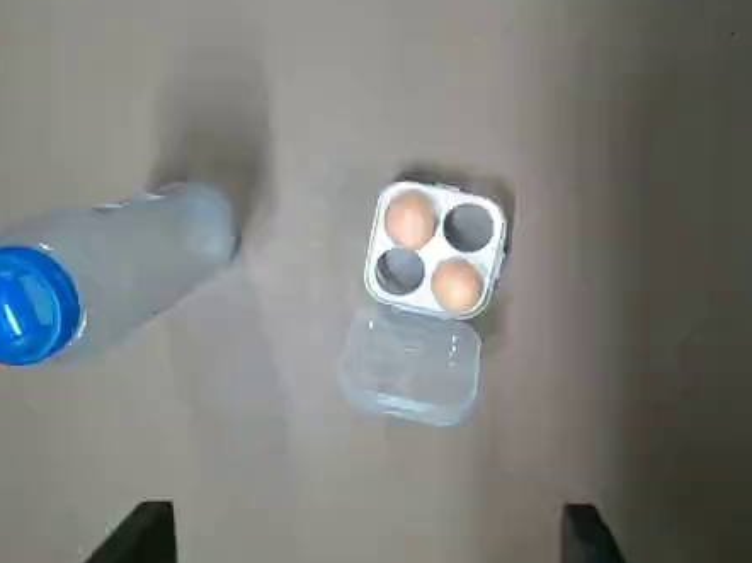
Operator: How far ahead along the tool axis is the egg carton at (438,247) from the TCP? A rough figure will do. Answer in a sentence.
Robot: The axial distance from the jaws to the egg carton at (438,247) is 0.38 meters.
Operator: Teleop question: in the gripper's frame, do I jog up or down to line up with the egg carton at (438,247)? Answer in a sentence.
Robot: To aim directly at the egg carton at (438,247), the end effector must shift, in its own frame, up.
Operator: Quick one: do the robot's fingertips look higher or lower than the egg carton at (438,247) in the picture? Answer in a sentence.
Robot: The robot's fingertips are lower in the picture.
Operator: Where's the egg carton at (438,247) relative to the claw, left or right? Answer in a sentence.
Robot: With the gripper as reference, the egg carton at (438,247) sits to the right.
